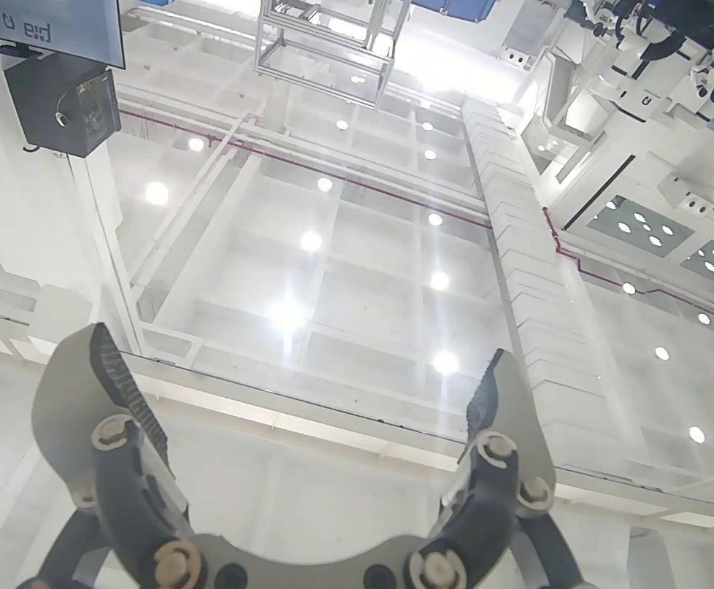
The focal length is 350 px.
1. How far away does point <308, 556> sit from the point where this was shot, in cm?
Maybe 229.3 centimeters.
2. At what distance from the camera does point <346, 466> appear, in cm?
The depth is 281.7 centimeters.
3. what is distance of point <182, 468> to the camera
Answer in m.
The depth is 2.438 meters.
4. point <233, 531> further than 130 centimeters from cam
yes
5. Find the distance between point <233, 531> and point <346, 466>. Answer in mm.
Looks like 1016 millimeters.
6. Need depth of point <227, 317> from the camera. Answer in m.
Estimated at 3.186 meters.
